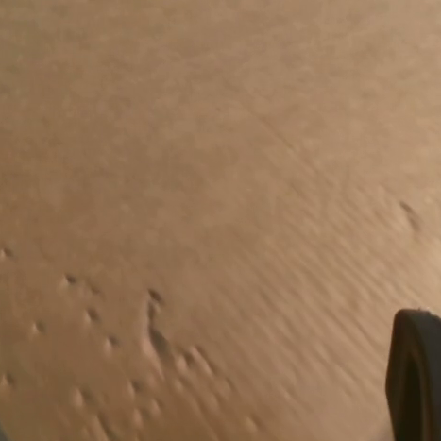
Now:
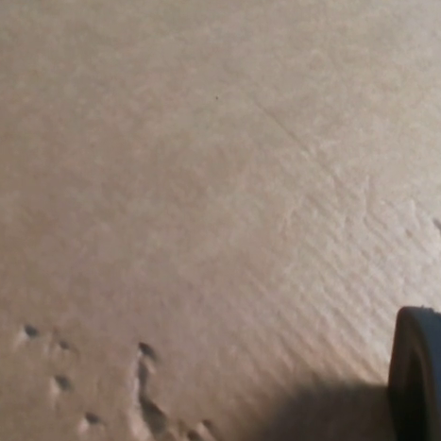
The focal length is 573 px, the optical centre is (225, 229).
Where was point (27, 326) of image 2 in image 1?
[68, 276]
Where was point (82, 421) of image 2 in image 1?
[106, 342]
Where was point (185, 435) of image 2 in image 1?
[182, 356]
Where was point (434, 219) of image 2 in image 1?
[401, 201]
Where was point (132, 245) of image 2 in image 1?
[146, 221]
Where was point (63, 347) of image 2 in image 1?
[93, 291]
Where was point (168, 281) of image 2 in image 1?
[173, 247]
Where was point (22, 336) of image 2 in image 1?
[64, 282]
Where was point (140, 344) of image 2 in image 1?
[149, 291]
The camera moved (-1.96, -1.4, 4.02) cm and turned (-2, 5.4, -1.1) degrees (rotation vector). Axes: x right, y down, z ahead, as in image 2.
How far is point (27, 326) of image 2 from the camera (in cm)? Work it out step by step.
Match in image 1: (68, 276)
Lens distortion: small
Without the rotation = (68, 276) rotated by (2, -5.4, 1.1) degrees = (8, 253)
Shift in y = 253 − 326 = -73 px
Pixels from centre = 253 − 229 = 24 px
Depth = (focal length × move down − pixels from centre × move ahead) ÷ shift = (573 × (-1.4) − 24 × 4.02) ÷ (-73) = (-802.2 − 96.48) ÷ (-73) = -898.68 ÷ (-73) = 12.3 cm
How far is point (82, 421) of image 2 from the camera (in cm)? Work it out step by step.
Match in image 1: (106, 342)
Lens distortion: small
Without the rotation = (106, 342) rotated by (2, -5.4, 1.1) degrees = (47, 321)
Shift in y = 321 − 421 = -100 px
Pixels from centre = 321 − 229 = 92 px
Depth = (focal length × move down − pixels from centre × move ahead) ÷ shift = (573 × (-1.4) − 92 × 4.02) ÷ (-100) = (-802.2 − 369.84) ÷ (-100) = -1172.04 ÷ (-100) = 11.7 cm
